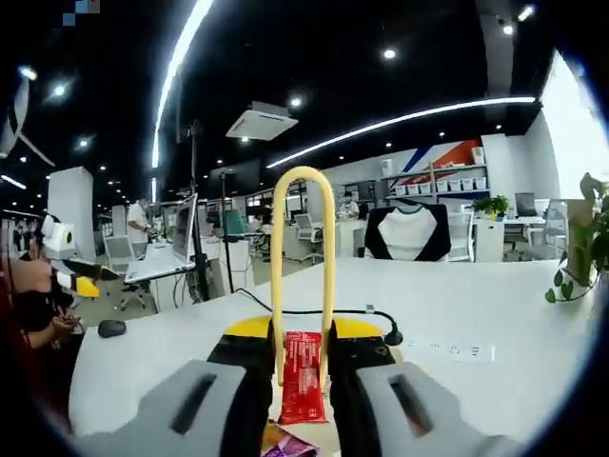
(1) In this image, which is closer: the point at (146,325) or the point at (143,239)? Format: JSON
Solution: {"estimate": "point at (146,325)"}
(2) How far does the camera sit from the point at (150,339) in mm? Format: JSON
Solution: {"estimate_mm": 314}
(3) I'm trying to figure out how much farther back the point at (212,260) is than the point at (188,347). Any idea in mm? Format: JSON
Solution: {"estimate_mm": 1772}
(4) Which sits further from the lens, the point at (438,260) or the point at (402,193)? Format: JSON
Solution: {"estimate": "point at (402,193)"}
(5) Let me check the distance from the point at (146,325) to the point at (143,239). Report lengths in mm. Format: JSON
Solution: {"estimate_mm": 3027}
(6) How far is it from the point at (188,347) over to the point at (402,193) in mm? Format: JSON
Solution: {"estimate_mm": 5034}
